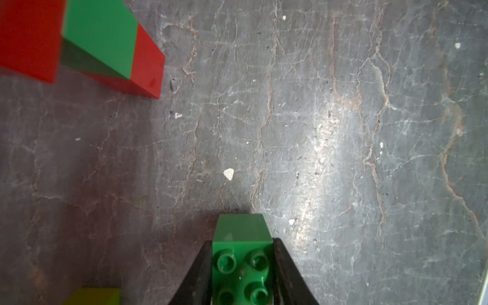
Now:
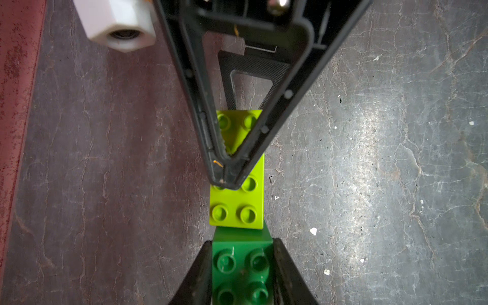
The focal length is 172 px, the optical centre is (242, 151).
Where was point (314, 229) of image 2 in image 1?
[230, 171]
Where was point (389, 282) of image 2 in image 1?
[322, 253]
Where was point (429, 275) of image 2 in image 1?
[373, 245]
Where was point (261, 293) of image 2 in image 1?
moved
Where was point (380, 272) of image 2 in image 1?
[313, 240]
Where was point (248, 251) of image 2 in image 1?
moved
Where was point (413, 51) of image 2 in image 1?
out of view
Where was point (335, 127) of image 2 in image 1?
[283, 17]
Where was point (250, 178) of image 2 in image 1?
moved
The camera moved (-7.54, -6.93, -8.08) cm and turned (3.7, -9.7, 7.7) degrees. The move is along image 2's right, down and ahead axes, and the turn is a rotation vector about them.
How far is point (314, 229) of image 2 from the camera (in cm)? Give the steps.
In image 1: (230, 171)
Lens distortion: small
With the camera's turn undone = (230, 171) rotated by (-3.7, 9.7, -7.7) degrees = (263, 182)
Shift in x = 263 - 314 = -51 px
Pixels from centre = 263 - 242 = 21 px
Depth = (focal length * move right - pixels from centre * move ahead) / shift = (172 * (-7.54) - 21 * (-8.08)) / (-51) = (-1296.88 - (-169.68)) / (-51) = -1127.2 / (-51) = 22.1 cm
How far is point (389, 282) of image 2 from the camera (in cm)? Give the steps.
In image 1: (322, 253)
Lens distortion: small, but non-square pixels can throw off triangulation
Depth ~ 20.3 cm
